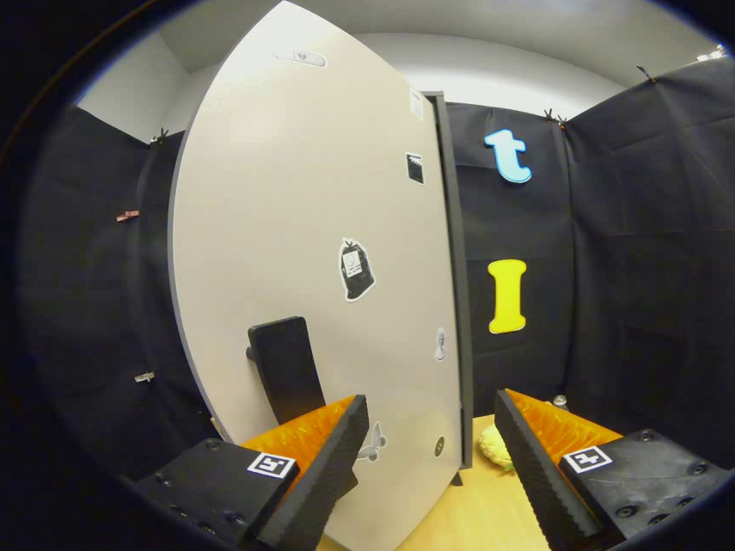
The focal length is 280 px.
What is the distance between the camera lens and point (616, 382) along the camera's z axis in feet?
2.095

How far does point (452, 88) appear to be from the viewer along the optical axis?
3.128 ft

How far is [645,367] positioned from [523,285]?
59.5 cm

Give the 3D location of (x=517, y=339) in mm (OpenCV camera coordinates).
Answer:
(566, 287, 950)

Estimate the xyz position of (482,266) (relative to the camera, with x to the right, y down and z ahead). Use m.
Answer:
(0.412, -0.040, 0.954)

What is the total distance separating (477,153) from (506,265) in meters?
0.519

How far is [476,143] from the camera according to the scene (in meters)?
0.942

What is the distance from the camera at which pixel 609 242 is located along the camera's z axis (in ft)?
2.373

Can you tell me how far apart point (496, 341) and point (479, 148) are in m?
0.878

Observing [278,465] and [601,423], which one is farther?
[601,423]

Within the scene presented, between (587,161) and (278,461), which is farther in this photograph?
(587,161)

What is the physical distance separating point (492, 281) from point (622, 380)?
2.208 ft

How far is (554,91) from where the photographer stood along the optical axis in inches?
35.40

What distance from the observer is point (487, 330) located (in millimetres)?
959

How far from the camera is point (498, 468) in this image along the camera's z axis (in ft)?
1.497

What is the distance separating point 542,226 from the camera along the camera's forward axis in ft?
3.051

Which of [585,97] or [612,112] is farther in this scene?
[585,97]

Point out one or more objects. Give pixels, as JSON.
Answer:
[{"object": "shoe cabinet door", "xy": [320, 241]}, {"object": "black handle", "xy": [288, 368]}, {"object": "wooden floor", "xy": [466, 524]}]
